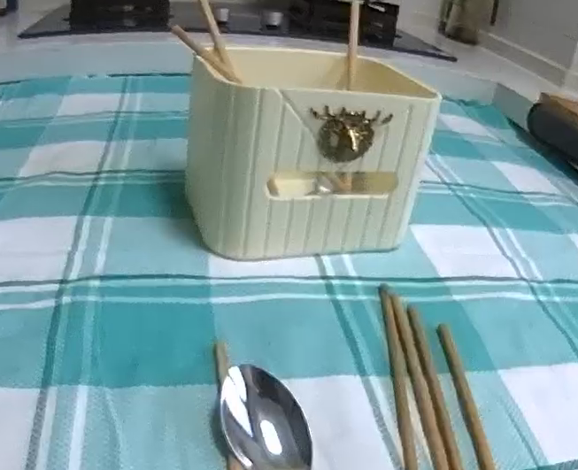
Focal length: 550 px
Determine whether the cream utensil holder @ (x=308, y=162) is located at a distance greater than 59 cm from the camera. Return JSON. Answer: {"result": false}
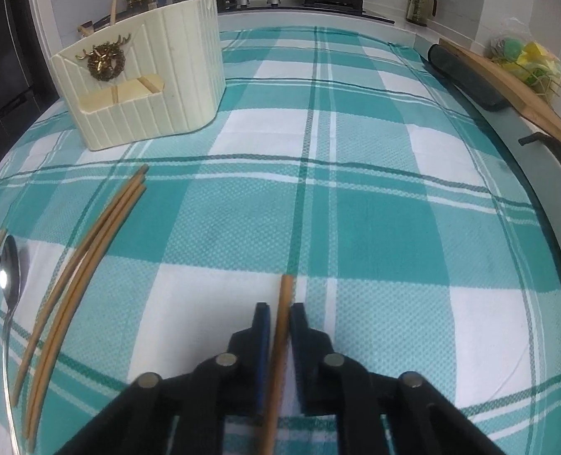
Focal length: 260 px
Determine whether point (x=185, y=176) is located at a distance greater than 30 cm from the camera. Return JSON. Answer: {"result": false}
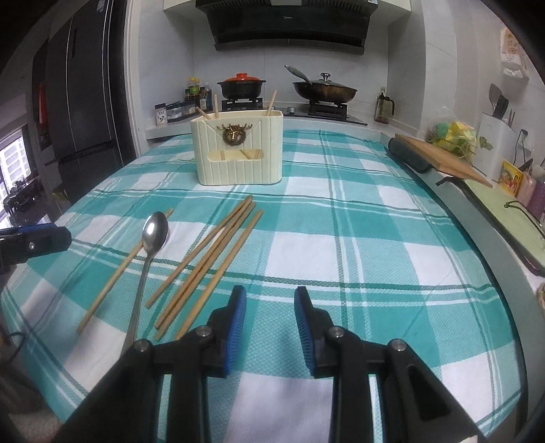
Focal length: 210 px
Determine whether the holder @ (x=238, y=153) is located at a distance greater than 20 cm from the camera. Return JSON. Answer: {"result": true}
